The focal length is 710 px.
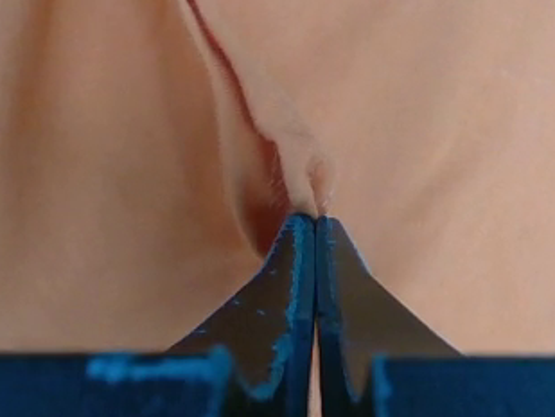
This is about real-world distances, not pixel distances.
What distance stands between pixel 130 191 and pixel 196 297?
0.03 metres

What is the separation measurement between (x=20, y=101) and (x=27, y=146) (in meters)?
0.01

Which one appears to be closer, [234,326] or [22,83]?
[234,326]

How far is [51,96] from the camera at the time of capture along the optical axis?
15.9cm

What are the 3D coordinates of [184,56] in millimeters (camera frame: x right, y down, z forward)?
(-23, -37, 170)

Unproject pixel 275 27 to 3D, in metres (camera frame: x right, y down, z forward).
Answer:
(0.000, -0.047, 0.180)

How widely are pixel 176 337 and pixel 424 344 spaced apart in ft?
0.32

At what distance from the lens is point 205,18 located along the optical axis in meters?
0.17

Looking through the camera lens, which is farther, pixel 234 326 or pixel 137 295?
pixel 137 295

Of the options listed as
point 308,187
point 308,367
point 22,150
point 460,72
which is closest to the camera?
point 308,367

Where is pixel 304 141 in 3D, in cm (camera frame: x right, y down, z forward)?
(0.7, -1.8, 18.2)

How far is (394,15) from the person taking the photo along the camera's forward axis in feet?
0.63

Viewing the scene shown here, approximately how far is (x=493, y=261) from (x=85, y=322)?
0.12 m

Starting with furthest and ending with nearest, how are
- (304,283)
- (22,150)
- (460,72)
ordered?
(460,72), (22,150), (304,283)

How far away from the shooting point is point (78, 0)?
0.16 m

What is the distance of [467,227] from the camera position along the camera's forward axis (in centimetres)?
20.5

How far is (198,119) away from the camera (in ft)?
0.56

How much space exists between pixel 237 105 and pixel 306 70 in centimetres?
2.2

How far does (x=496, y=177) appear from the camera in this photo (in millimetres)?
209

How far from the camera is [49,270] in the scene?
0.518ft

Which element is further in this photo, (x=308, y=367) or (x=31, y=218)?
(x=31, y=218)

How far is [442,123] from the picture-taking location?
0.20 m
